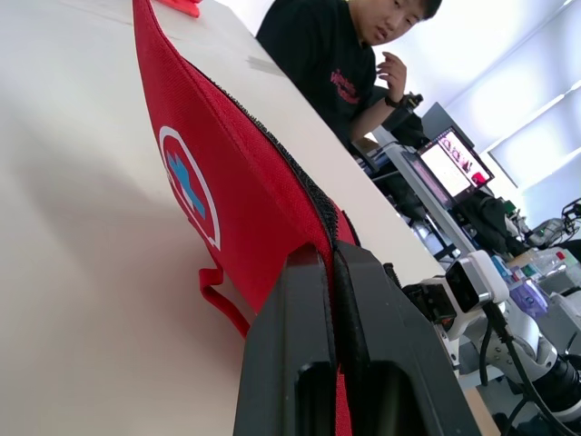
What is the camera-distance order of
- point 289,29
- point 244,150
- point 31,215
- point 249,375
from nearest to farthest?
1. point 249,375
2. point 244,150
3. point 31,215
4. point 289,29

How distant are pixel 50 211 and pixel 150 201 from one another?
2.60 inches

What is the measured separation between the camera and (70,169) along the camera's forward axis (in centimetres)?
22.1

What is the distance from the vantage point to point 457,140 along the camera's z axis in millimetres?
1482

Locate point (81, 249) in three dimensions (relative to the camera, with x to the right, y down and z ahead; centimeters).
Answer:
(-11.5, 1.7, 19.4)

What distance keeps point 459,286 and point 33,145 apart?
354mm

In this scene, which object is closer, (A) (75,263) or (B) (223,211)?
(B) (223,211)

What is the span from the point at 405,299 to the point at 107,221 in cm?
20.1

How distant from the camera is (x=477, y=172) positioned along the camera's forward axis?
1450mm

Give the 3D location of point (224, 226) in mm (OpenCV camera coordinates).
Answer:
(-27, 3, 142)

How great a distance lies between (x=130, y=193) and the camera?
0.244 m

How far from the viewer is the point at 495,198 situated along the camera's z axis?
147.1 cm

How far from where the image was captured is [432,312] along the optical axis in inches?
13.26

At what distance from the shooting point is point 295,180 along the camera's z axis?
10.1 cm

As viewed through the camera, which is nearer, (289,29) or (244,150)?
(244,150)

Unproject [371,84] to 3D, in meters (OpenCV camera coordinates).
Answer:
(0.256, -0.429, 1.146)

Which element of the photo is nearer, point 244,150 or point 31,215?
point 244,150

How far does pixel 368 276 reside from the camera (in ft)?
0.242

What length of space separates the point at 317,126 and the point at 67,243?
1.926 ft

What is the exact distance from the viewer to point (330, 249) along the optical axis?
90 millimetres

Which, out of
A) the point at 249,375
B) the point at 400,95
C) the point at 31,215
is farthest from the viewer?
the point at 400,95

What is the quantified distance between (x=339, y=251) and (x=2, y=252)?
0.166m

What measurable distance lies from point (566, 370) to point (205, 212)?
450 millimetres
